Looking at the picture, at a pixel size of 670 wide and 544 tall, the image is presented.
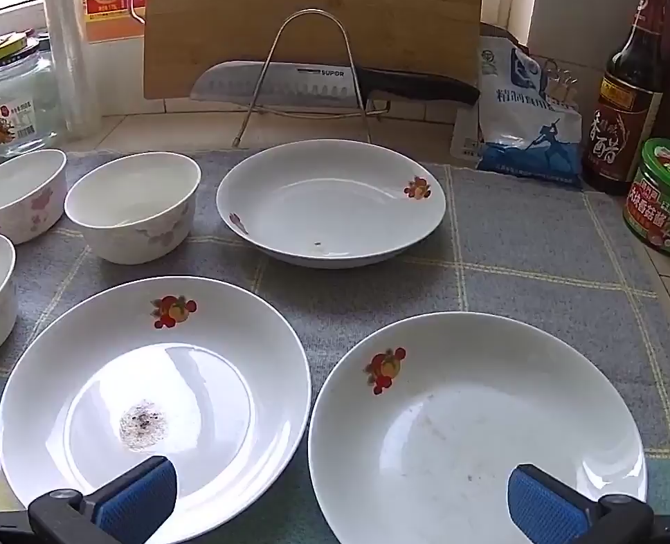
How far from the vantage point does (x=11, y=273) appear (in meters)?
0.303

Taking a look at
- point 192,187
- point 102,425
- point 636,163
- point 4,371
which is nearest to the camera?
point 102,425

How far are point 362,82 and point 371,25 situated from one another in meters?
0.066

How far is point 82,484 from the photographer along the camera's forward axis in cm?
23.9

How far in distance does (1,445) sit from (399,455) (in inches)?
8.71

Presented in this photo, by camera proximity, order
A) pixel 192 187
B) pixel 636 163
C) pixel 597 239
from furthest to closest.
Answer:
pixel 636 163 → pixel 597 239 → pixel 192 187

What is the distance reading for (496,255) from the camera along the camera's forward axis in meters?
0.411

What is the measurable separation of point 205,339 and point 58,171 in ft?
0.737

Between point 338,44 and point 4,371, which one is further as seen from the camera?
point 338,44

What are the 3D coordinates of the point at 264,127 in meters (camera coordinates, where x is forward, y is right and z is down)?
(0.586, -0.082, -0.170)

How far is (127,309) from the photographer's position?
32.1 cm

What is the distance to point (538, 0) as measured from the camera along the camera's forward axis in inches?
19.77

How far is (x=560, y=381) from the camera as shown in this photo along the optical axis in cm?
28.5

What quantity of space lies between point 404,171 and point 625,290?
0.721 ft

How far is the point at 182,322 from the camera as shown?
0.327 metres

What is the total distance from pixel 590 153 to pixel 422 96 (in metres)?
0.194

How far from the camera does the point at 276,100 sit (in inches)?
20.89

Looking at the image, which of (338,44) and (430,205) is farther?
(338,44)

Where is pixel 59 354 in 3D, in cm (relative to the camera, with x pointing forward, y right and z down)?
(29.1, -17.5, 4.7)

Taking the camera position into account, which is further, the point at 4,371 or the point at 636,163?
the point at 636,163

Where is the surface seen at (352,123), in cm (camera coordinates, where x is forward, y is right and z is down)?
(59.5, 2.0, -17.7)

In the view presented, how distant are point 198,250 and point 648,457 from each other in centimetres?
36.0

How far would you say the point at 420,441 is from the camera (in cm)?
27.0
